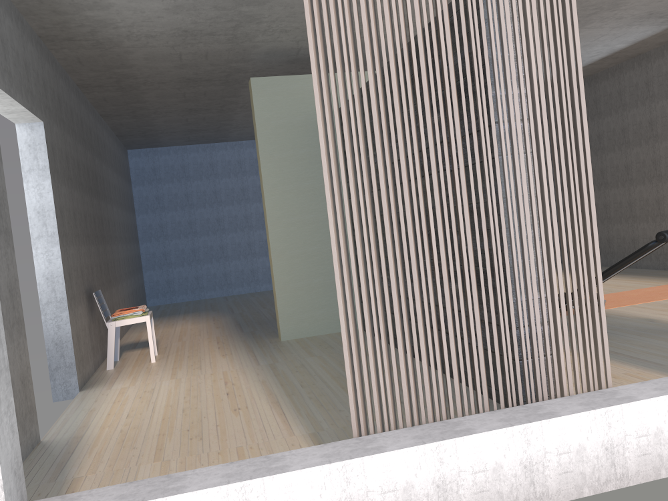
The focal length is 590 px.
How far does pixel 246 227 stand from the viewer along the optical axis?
35.5ft

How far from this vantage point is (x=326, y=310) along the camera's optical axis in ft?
18.9

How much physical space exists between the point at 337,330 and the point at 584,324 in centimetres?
358

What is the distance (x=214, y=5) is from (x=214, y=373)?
9.16 ft

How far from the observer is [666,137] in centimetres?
729

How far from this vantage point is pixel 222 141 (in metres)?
10.6

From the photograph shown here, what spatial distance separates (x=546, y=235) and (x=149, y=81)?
505 centimetres

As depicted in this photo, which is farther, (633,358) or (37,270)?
(37,270)

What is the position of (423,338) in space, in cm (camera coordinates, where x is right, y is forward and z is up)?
(34, 223, -33)

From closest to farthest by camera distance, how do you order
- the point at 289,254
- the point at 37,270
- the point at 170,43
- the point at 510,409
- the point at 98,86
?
the point at 510,409
the point at 37,270
the point at 170,43
the point at 289,254
the point at 98,86

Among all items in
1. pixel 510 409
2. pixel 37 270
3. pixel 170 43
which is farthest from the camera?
pixel 170 43

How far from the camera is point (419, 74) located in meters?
3.66

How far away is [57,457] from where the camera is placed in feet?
10.1

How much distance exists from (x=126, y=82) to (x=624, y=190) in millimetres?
6505

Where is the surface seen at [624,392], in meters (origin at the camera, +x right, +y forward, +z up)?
(1.14, 2.32, -0.56)

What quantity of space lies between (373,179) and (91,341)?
392 cm

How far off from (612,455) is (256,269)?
902cm

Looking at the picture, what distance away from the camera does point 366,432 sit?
7.26 feet

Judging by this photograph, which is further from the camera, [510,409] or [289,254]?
[289,254]

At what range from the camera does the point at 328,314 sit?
227 inches

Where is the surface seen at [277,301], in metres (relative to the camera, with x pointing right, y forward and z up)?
(-0.54, 5.66, -0.49)

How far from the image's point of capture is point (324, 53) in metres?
2.16
